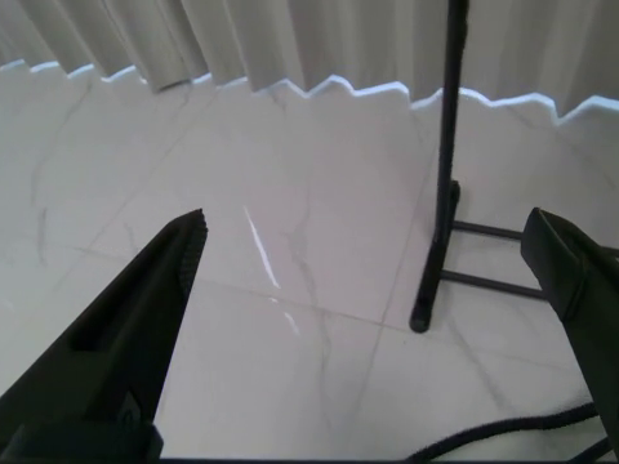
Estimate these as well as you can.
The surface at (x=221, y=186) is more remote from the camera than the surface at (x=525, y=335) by 40 centimeters.
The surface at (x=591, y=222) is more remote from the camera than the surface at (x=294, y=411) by 13 centimeters.
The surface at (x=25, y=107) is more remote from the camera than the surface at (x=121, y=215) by 45 centimeters.
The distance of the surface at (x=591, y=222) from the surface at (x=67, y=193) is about 139 centimeters.
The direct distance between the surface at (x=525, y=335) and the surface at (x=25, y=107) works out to 183 centimeters.
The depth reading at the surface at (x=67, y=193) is 126 centimeters.
